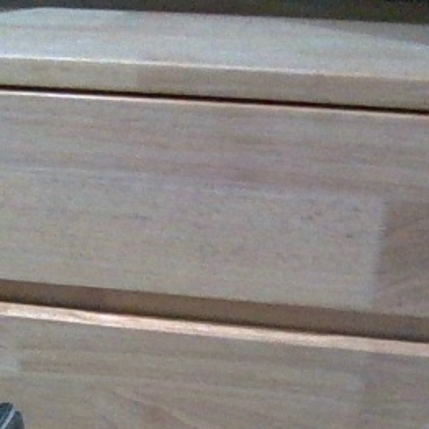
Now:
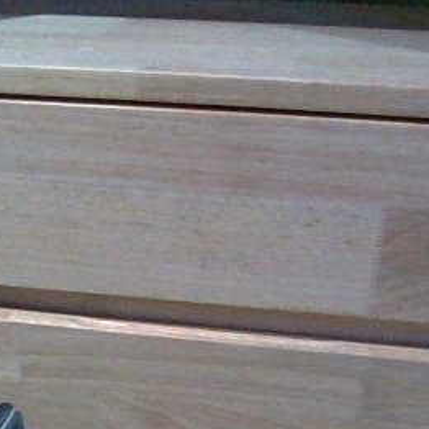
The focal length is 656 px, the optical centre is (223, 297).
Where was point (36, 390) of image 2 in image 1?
[36, 385]
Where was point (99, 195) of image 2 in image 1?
[98, 188]
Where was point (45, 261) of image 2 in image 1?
[44, 254]
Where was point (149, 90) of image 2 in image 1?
[150, 82]
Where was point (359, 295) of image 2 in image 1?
[360, 289]
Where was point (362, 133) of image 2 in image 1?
[364, 125]
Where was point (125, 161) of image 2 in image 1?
[125, 153]
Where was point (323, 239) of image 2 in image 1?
[324, 233]
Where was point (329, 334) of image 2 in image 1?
[330, 329]
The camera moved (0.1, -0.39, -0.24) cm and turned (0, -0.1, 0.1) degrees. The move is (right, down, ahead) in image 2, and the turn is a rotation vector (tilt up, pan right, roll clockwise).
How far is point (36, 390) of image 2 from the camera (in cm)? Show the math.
In image 1: (36, 385)
Lens distortion: small
Without the rotation = (36, 385) rotated by (0, 0.1, -0.1) degrees = (37, 385)
Parallax in y = 385 - 390 = -5 px, too small to triangulate
Estimated depth ~ 50.6 cm
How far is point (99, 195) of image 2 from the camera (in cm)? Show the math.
In image 1: (98, 188)
Lens distortion: small
Without the rotation = (98, 188) rotated by (0, 0.1, -0.1) degrees = (99, 188)
Parallax in y = 188 - 195 = -7 px, too small to triangulate
Estimated depth ~ 40.8 cm
